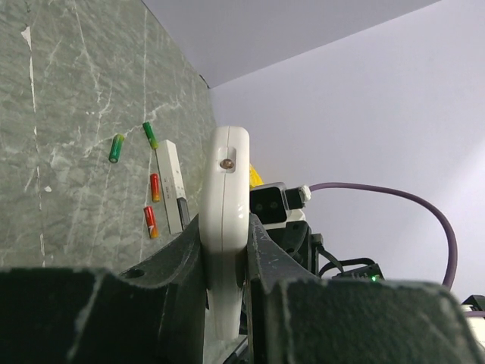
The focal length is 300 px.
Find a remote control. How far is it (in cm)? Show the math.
Pixel: (225, 228)
Endpoints: (199, 230), (247, 234)
Apparent size = √((247 - 199)² + (234 - 230)²) = 48 px
Actual size ≈ 1.5 cm
Distance = focal length · actual size / apparent size = 300 · 1.5 / 48 = 9.4 cm
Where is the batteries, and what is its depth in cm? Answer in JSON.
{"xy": [155, 187], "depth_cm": 43.7}
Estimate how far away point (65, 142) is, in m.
0.304
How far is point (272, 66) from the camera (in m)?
0.927
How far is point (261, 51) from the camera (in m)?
0.867
